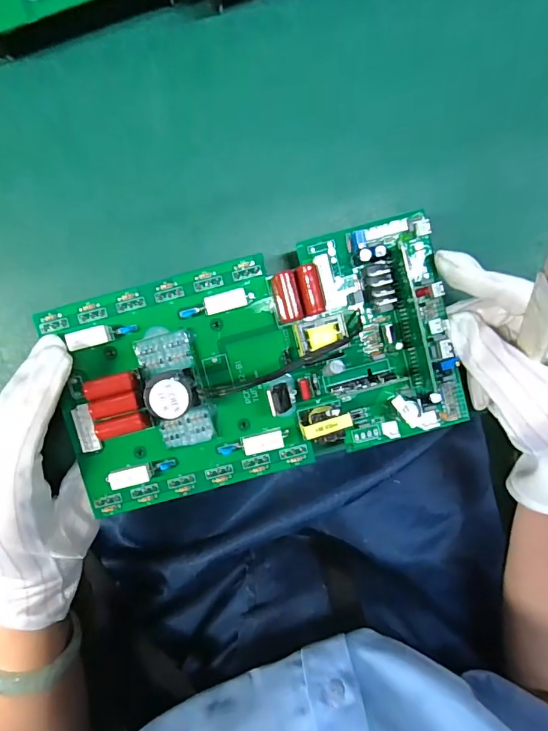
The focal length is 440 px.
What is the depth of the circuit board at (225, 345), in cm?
24.5
